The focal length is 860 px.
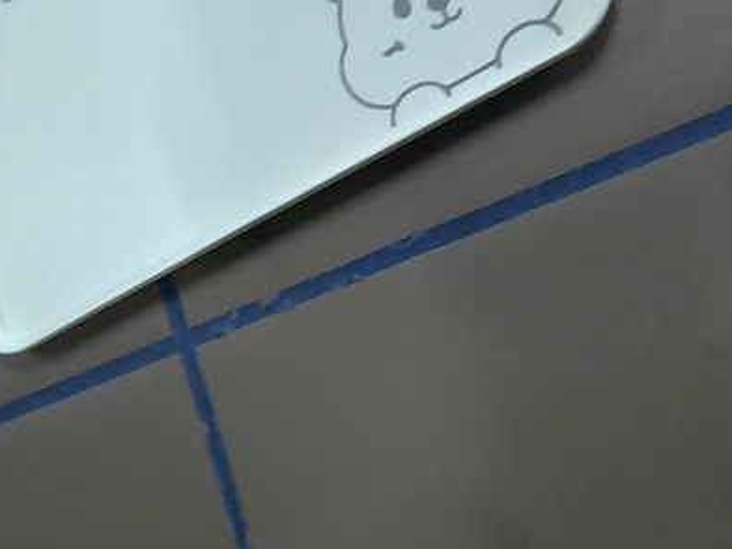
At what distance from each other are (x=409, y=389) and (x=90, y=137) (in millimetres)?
211

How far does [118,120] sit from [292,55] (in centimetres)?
10.3

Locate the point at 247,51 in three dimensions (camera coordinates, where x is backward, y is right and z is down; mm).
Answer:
(-408, -55, -104)

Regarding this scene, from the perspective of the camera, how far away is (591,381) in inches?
13.49

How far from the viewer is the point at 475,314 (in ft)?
1.19

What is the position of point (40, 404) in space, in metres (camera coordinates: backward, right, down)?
(-0.469, -0.171, 0.069)

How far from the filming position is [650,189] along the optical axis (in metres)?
0.33

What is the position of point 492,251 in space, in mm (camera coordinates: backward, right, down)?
(-359, 53, -10)

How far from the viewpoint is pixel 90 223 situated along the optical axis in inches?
17.74

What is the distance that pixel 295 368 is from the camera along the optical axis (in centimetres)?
40.1

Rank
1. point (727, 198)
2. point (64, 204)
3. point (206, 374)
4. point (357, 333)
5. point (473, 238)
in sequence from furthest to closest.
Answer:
1. point (64, 204)
2. point (206, 374)
3. point (357, 333)
4. point (473, 238)
5. point (727, 198)

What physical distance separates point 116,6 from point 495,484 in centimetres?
29.6

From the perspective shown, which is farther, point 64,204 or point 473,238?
point 64,204

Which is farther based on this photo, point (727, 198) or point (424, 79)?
point (424, 79)

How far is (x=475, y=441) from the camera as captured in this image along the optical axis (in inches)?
14.35

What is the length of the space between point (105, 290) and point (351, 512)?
6.69 inches

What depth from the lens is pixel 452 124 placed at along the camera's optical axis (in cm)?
36.5

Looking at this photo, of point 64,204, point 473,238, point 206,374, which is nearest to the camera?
point 473,238

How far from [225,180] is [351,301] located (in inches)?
3.41

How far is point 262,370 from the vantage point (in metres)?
0.41

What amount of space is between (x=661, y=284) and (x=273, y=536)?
214 mm

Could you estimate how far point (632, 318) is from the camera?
1.099 feet

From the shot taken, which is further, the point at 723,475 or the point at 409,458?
the point at 409,458
